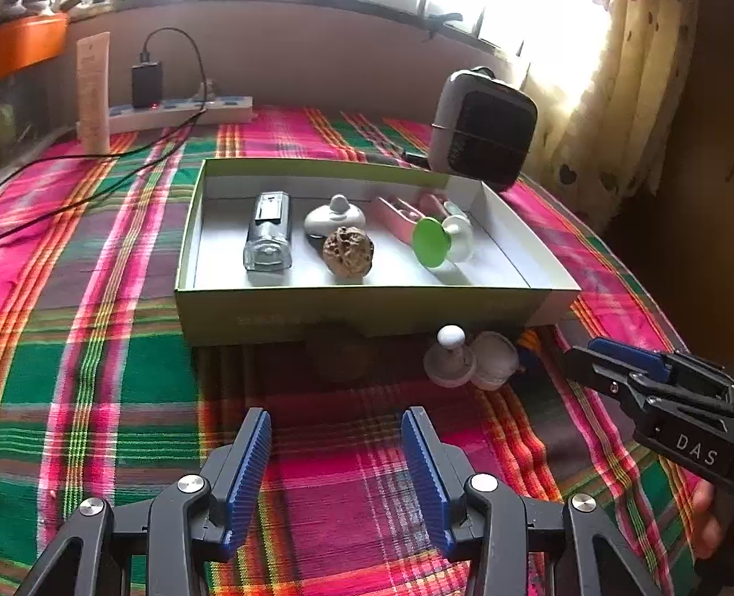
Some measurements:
Prompt: How much farther away does the green-capped white spool near (441, 237) sit than the shallow box near (365, 311)? Answer in a sentence.
Response: The camera's distance to the green-capped white spool near (441, 237) is greater than its distance to the shallow box near (365, 311) by 2.3 inches.

Prompt: How much farther away does the pink holder near (396, 215) sit than the round white tub near (496, 360)? Answer in a sentence.
Response: The camera's distance to the pink holder near (396, 215) is greater than its distance to the round white tub near (496, 360) by 3.3 inches.

Prompt: How much farther away does the power strip near (178, 113) sit than the dark insert near (270, 234)? Answer in a sentence.
Response: The camera's distance to the power strip near (178, 113) is greater than its distance to the dark insert near (270, 234) by 6.8 inches.

